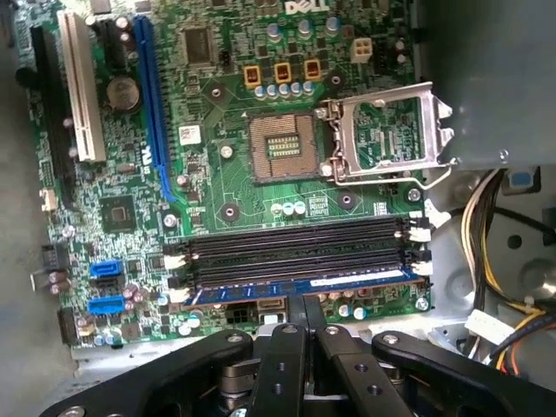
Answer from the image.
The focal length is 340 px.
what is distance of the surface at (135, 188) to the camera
220 mm
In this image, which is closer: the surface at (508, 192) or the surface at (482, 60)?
The surface at (482, 60)
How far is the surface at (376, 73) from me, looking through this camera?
214 mm
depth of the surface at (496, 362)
202 mm
